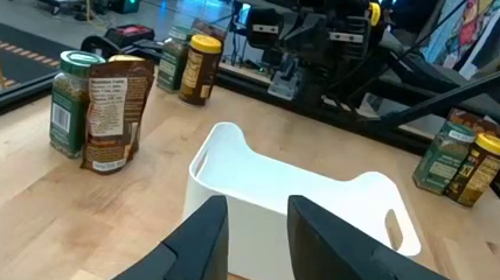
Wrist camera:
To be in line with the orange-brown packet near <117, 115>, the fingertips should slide 5 inches to the left.
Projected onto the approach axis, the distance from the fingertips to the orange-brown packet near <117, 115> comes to 11 inches.
